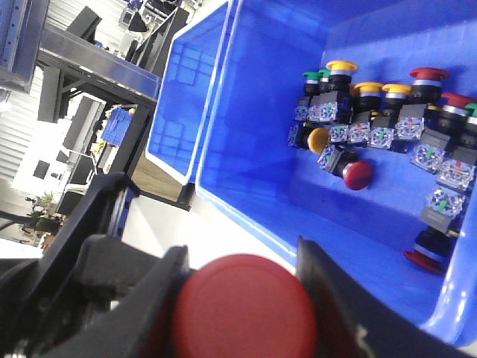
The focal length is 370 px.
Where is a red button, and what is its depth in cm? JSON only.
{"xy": [242, 307], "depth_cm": 9.4}
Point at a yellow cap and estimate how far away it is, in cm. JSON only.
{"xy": [341, 65], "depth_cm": 46.6}
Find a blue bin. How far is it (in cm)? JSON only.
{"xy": [196, 55], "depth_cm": 96.0}
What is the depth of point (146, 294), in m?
0.08
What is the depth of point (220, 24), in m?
0.72
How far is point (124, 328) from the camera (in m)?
0.07
